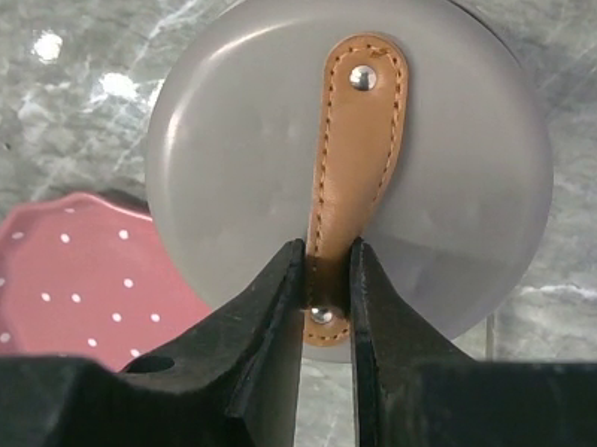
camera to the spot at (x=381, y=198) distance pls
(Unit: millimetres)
137 mm.

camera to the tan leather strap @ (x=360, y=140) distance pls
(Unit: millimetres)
131 mm.

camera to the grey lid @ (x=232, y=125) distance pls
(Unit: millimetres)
142 mm.

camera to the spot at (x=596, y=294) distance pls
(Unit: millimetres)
337 mm.

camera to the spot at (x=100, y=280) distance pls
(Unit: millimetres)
413 mm.

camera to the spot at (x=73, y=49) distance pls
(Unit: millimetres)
365 mm.

